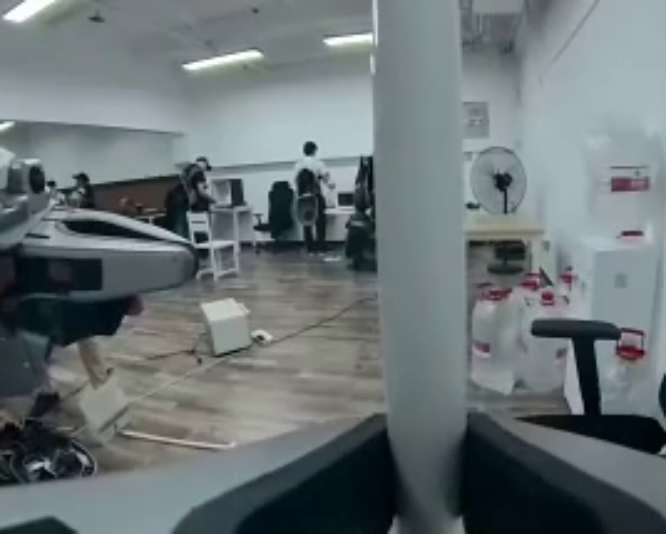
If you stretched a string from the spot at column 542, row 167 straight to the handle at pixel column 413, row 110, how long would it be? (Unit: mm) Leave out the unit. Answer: 4098
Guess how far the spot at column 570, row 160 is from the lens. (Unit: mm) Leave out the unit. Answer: 2410
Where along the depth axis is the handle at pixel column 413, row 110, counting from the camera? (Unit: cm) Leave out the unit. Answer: 8
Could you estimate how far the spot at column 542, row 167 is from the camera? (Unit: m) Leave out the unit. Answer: 3.42
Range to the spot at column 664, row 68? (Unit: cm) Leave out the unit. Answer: 93
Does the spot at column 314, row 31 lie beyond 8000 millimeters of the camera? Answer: Nope
